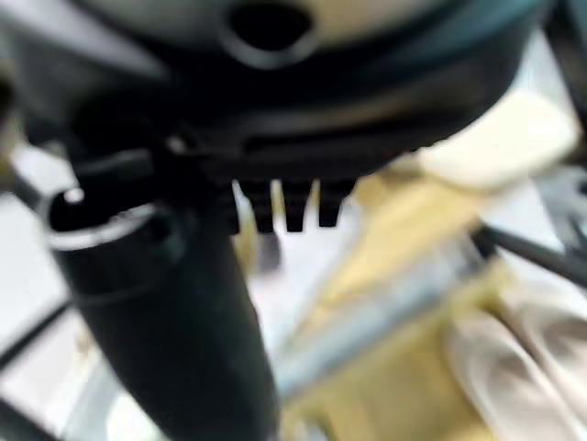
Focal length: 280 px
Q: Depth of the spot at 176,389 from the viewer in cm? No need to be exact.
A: around 7 cm
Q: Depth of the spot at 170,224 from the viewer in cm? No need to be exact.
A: around 6 cm
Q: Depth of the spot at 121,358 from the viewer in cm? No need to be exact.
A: around 7 cm
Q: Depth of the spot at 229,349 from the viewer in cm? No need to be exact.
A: around 8 cm
